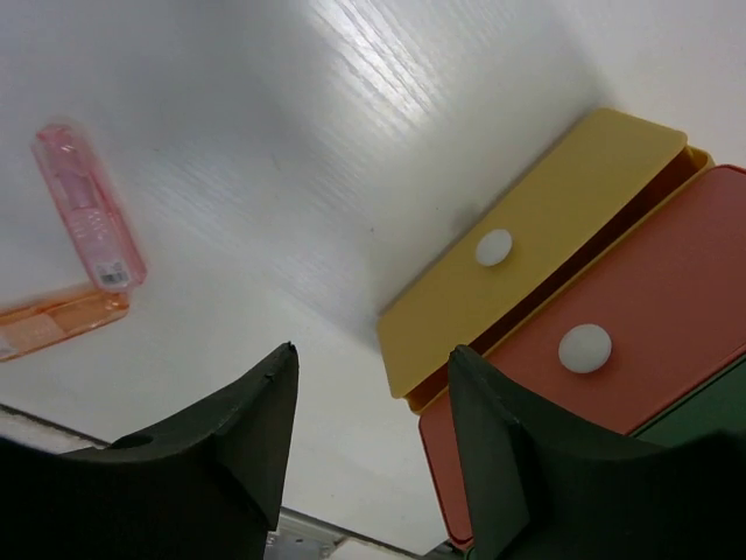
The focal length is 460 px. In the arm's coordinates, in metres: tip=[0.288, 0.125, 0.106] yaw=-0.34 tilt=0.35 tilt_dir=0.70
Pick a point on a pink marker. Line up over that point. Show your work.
Pink marker: pixel (76, 180)
Where the gripper would land: (333, 206)
Error right in the picture ≈ -0.123 m
Error up in the picture ≈ 0.026 m
Picture right, in the arm's axes = (cos(yaw), sin(yaw)) = (cos(-0.34), sin(-0.34)) = (0.943, -0.333)
Picture up, in the arm's axes = (-sin(yaw), cos(yaw)) = (0.333, 0.943)
Move = error right × picture right + error up × picture up = -0.123 × (0.943, -0.333) + 0.026 × (0.333, 0.943) = (-0.107, 0.065) m
Goal = tip + move = (0.288, 0.125) + (-0.107, 0.065) = (0.181, 0.190) m
Distance to move = √((-0.107)² + 0.065²) = 0.125 m
Lined up before the move (within 0.02 m)? 0.125 ≥ 0.02, so no
